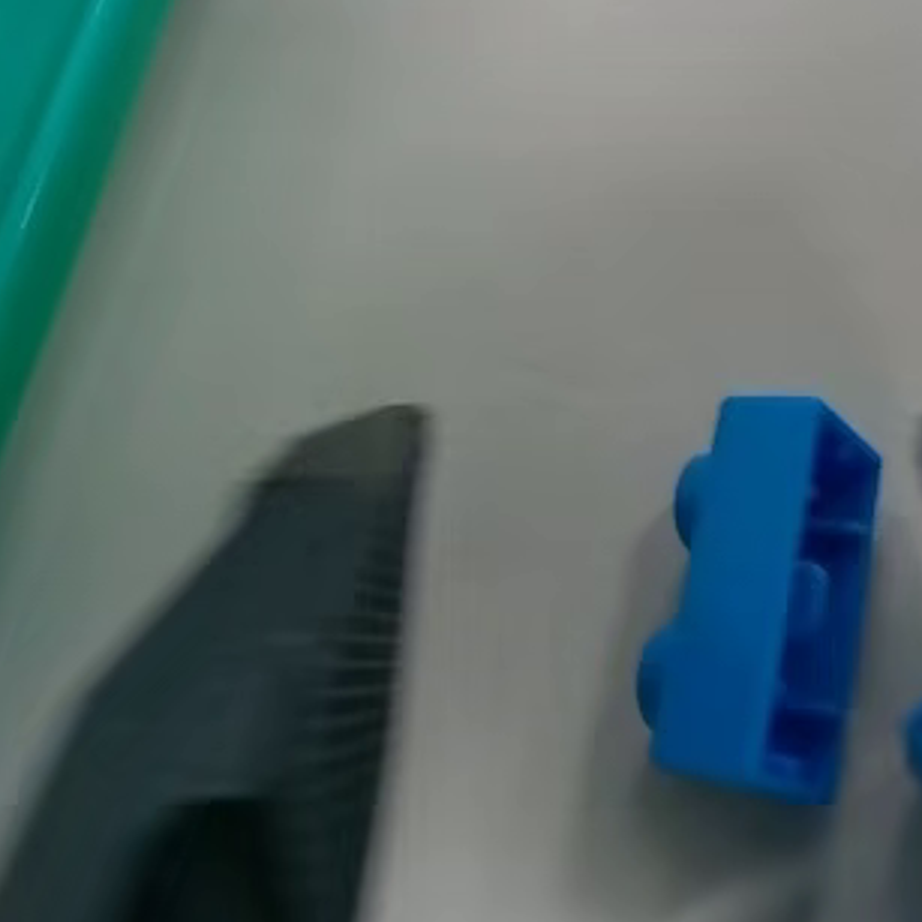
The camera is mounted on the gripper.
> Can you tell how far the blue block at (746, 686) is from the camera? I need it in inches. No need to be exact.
4
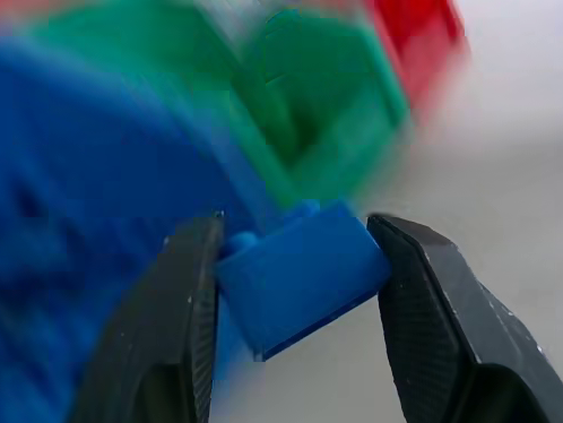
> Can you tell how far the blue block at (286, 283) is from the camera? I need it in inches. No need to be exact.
3
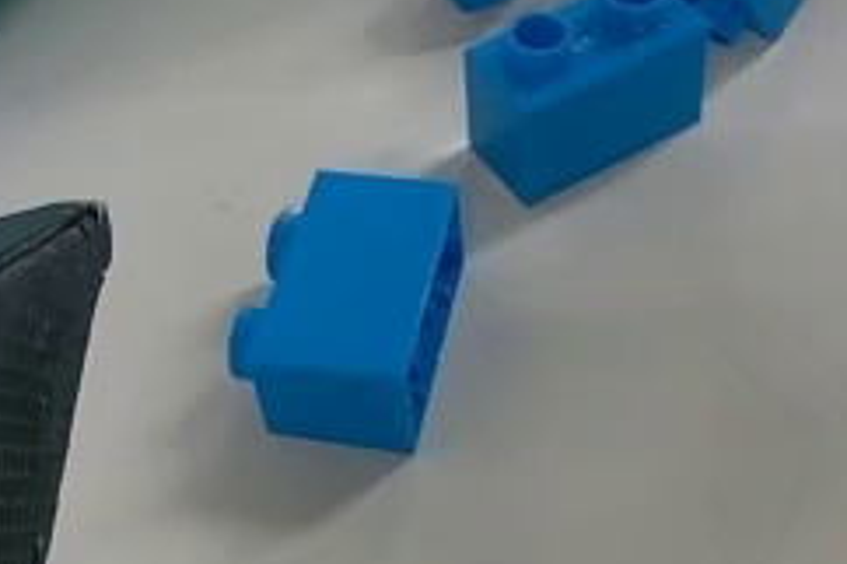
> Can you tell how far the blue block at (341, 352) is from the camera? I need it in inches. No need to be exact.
7
